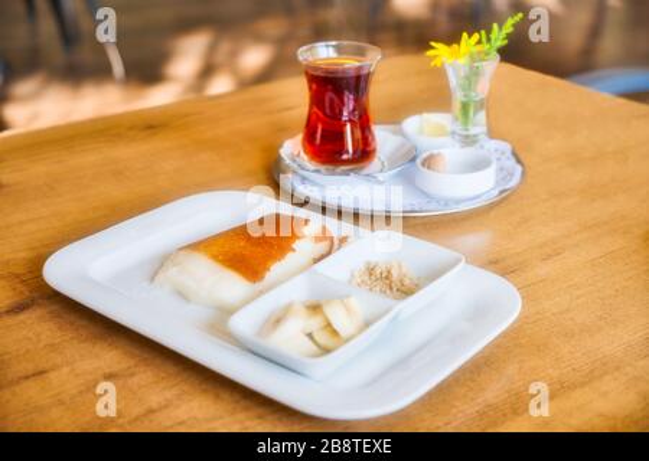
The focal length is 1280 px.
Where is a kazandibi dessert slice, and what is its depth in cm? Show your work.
Pixel: (245, 260)
Edge pixels: (156, 284), (330, 234)
Apparent span = sqrt((330 - 156)^2 + (284 - 234)^2) = 181 px
Real span ≈ 11.4 cm
Depth = focal length * real span / apparent span = 1280 * 11.4 / 181 = 80.6 cm
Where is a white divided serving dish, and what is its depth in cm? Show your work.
Pixel: (212, 343)
Edge pixels: (48, 261), (476, 352)
Apparent span = sqrt((476 - 48)^2 + (352 - 261)^2) = 438 px
Real span ≈ 26.4 cm
Depth = focal length * real span / apparent span = 1280 * 26.4 / 438 = 77.2 cm
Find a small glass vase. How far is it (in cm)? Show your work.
Pixel: (470, 98)
Edge pixels: (466, 144), (472, 61)
Apparent span = sqrt((472 - 466)^2 + (144 - 61)^2) = 83 px
Real span ≈ 6.4 cm
Depth = focal length * real span / apparent span = 1280 * 6.4 / 83 = 98.7 cm
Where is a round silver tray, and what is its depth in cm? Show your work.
Pixel: (408, 212)
Edge pixels: (276, 180), (515, 189)
Apparent span = sqrt((515 - 276)^2 + (189 - 180)^2) = 239 px
Real span ≈ 18.0 cm
Depth = focal length * real span / apparent span = 1280 * 18.0 / 239 = 96.4 cm
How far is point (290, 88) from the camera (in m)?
1.170
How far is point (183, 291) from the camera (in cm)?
80.1
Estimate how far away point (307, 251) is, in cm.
82.3
